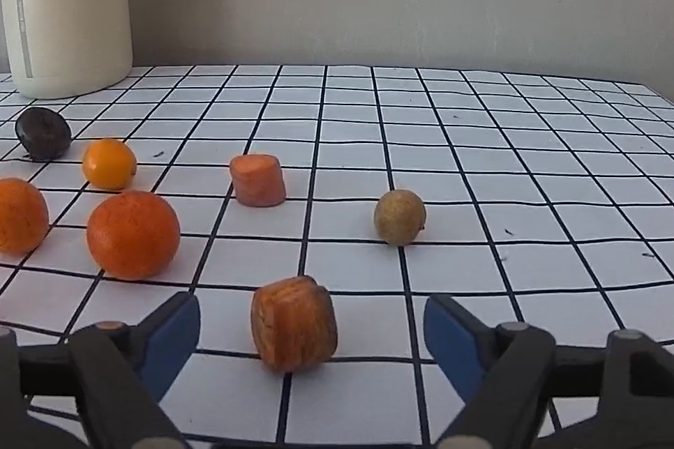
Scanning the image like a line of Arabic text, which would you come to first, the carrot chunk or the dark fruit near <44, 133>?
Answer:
the carrot chunk
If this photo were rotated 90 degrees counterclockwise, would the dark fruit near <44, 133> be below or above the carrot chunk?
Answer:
below
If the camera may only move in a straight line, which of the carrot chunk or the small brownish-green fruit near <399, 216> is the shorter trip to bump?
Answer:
the carrot chunk
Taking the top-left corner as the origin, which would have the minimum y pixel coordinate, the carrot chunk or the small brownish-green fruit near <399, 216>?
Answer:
the small brownish-green fruit
